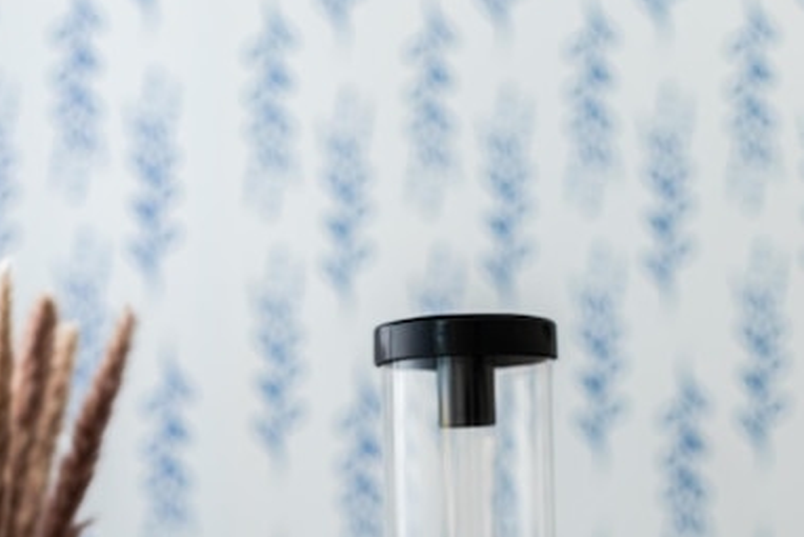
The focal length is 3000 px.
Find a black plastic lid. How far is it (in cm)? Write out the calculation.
Pixel: (468, 337)
Edges: (375, 340), (556, 337)
Apparent span = √((556 − 375)² + (340 − 337)²) = 181 px
Real span ≈ 8.3 cm
Depth = focal length × real span / apparent span = 3000 × 8.3 / 181 = 137.6 cm
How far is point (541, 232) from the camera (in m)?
1.665
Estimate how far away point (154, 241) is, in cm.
166.7
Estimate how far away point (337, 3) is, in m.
1.667
